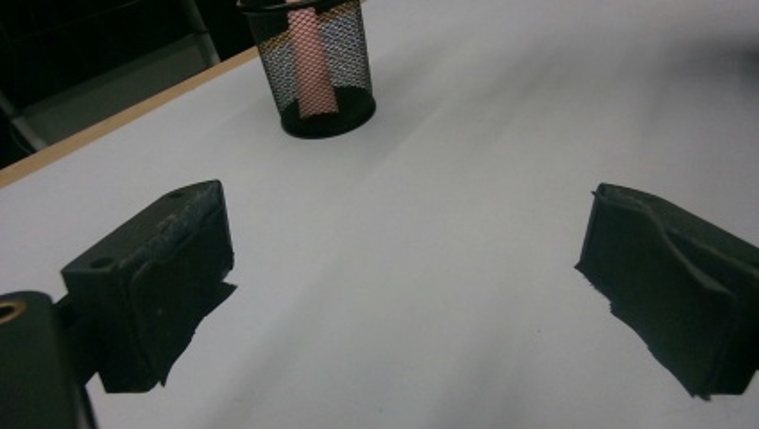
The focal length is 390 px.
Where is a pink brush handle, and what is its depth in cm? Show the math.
Pixel: (317, 102)
Opposite edges: (296, 64), (326, 59)
Size in pixels = sqrt((326 - 296)^2 + (64 - 59)^2) = 30 px
Actual size: about 2.2 cm
Depth = focal length * actual size / size in pixels = 390 * 2.2 / 30 = 28.6 cm
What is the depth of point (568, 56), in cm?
36.9
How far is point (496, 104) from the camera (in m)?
0.316
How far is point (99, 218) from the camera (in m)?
0.271
